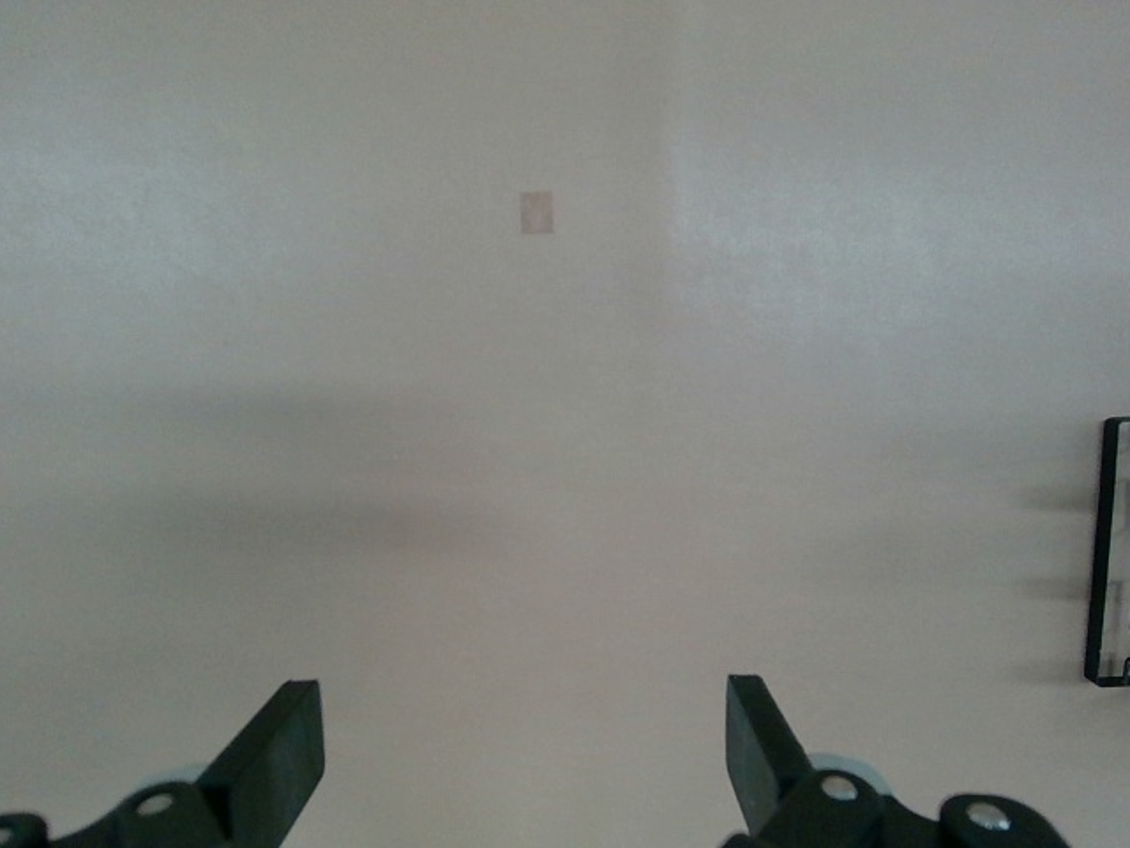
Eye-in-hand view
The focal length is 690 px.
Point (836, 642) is 0.0 cm above the tabletop.
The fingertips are 37.0 cm off the tabletop.
